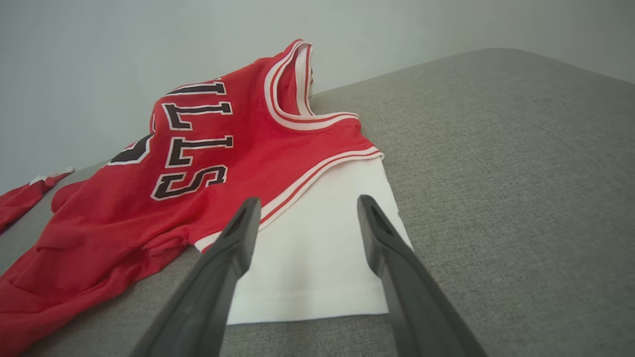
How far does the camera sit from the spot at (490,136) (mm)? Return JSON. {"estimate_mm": 200}
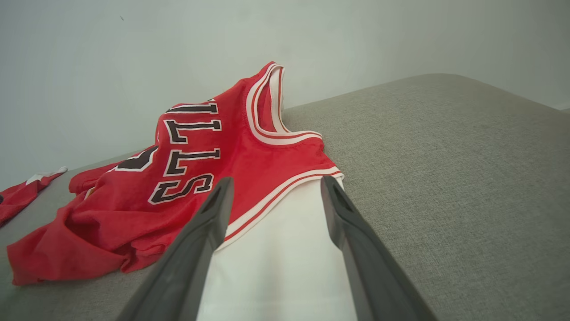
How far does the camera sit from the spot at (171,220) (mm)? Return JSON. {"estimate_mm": 197}
